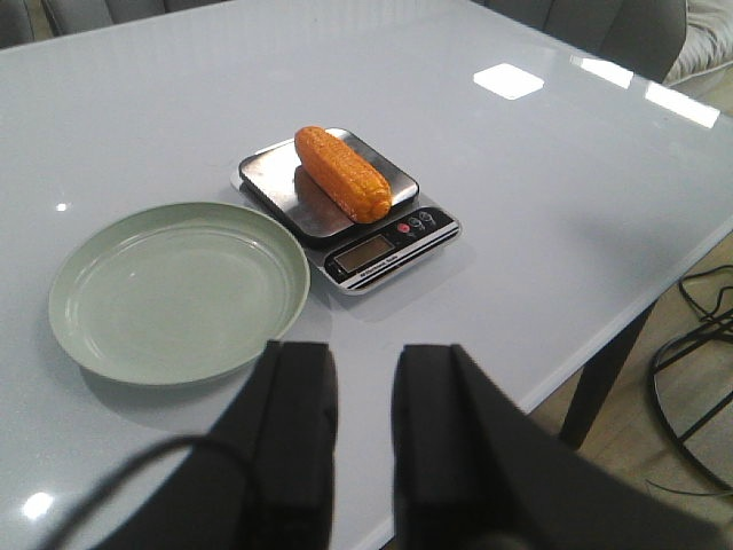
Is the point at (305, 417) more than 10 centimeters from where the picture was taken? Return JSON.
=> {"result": false}
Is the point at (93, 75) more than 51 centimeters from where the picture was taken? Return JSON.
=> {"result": true}
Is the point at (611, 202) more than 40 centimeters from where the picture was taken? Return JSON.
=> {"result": true}
